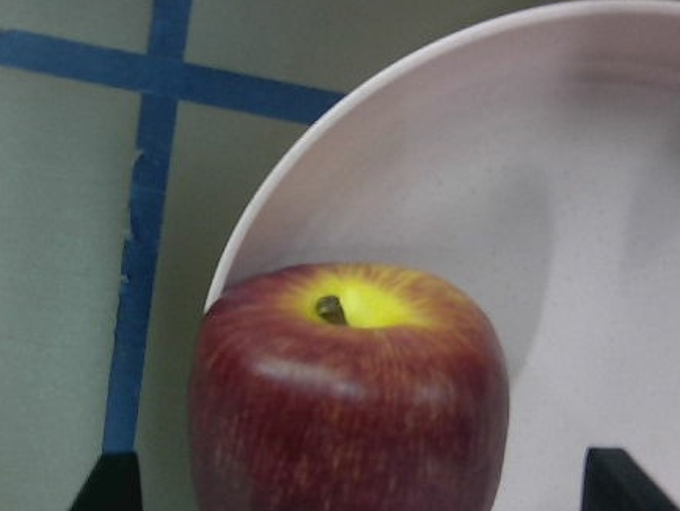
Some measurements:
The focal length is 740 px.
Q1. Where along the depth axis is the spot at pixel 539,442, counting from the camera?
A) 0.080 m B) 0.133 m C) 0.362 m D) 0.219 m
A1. D

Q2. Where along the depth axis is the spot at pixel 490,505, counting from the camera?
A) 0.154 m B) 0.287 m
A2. A

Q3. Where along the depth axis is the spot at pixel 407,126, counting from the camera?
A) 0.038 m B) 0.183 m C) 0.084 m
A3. B

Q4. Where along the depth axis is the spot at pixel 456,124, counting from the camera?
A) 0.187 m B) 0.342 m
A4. A

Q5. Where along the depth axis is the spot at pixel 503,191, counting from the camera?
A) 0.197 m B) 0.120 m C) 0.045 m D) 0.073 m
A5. A

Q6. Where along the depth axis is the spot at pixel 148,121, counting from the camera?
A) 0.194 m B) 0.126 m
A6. A

